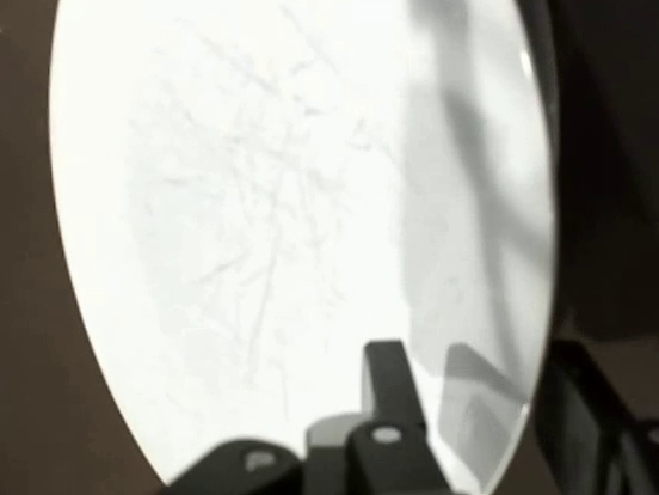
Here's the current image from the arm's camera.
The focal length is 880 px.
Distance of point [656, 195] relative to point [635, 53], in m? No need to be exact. Straight line: 0.04 meters.
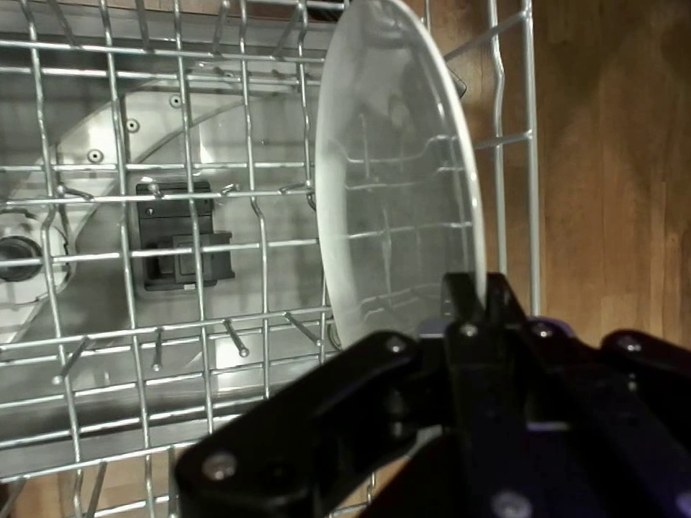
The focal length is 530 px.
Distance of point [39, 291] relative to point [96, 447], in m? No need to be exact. Straight line: 0.11 meters.
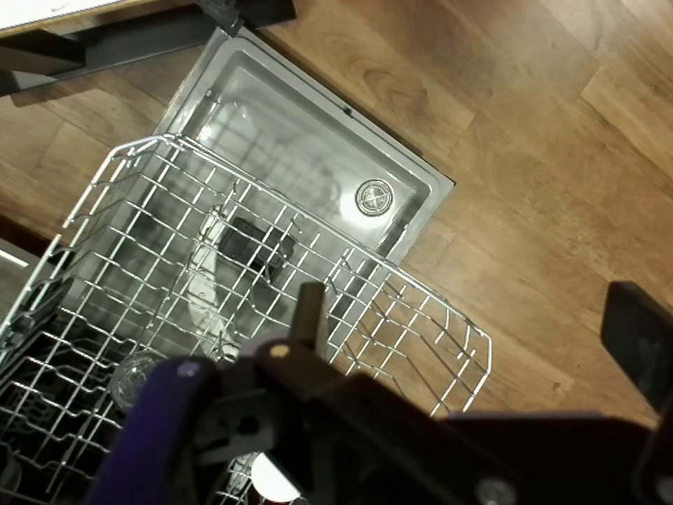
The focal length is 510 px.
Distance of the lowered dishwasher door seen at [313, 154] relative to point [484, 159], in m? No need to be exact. Straight line: 0.54 meters.
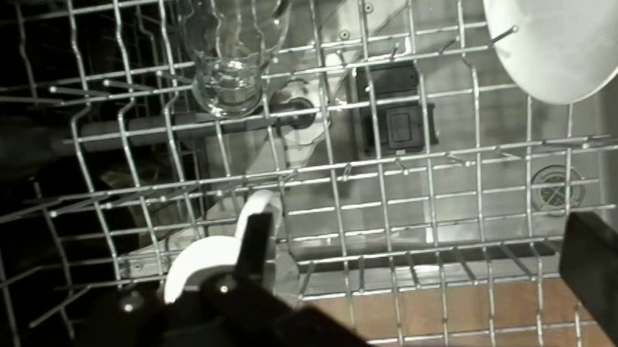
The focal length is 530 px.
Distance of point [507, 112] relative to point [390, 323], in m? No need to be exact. Straight line: 0.21 meters.
